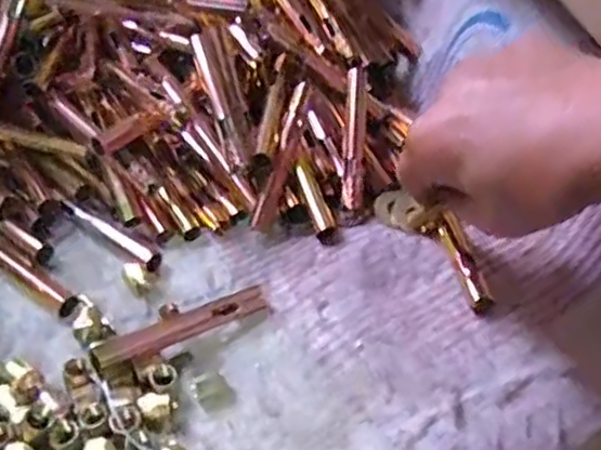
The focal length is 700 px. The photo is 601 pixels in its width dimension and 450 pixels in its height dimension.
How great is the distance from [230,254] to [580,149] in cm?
18.4

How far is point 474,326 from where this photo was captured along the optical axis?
323 millimetres

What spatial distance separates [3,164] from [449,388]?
10.03 inches

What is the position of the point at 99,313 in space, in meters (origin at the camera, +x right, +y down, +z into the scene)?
(-0.093, 0.041, 0.325)

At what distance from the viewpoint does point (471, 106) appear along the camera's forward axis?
267mm

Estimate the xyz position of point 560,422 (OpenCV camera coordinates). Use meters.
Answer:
(0.108, 0.082, 0.290)

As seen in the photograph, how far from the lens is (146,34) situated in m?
0.412

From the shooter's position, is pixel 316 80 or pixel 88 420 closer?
pixel 88 420

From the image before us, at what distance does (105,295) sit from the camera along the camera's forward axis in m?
0.340

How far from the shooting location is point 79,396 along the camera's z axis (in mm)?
285

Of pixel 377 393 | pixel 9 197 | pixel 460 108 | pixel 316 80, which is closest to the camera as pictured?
pixel 460 108

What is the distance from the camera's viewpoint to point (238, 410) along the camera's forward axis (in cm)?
29.5

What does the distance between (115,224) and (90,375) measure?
9.8cm

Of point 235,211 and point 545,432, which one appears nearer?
point 545,432

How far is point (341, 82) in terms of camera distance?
0.404 m

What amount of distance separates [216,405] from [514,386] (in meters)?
0.127

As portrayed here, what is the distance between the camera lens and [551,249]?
0.359 metres

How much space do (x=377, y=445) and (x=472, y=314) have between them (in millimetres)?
86

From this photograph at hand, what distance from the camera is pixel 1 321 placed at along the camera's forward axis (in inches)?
12.77

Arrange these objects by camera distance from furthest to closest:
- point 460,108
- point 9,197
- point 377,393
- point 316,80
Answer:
1. point 316,80
2. point 9,197
3. point 377,393
4. point 460,108

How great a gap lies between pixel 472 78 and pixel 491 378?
0.419 feet

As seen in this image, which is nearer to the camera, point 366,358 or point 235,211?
point 366,358

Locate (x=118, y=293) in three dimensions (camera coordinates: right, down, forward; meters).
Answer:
(-0.089, 0.033, 0.342)
